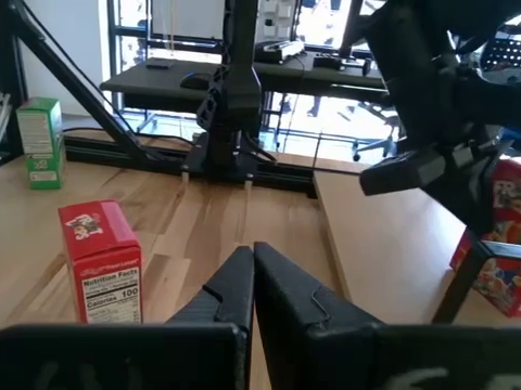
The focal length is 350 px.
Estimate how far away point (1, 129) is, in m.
0.58
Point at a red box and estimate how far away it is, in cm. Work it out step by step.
Location: (102, 247)
Edges: (68, 270), (140, 257)
Apparent size = sqrt((140 - 68)^2 + (270 - 257)^2) = 73 px
Real size ≈ 4.3 cm
Distance = focal length * real size / apparent size = 350 * 4.3 / 73 = 20.6 cm
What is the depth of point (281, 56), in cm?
93.4
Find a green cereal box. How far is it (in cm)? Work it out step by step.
Location: (39, 120)
Edges: (37, 97), (46, 189)
Apparent size = sqrt((46 - 37)^2 + (189 - 97)^2) = 92 px
Real size ≈ 13.3 cm
Distance = focal length * real size / apparent size = 350 * 13.3 / 92 = 50.6 cm
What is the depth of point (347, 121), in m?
3.45
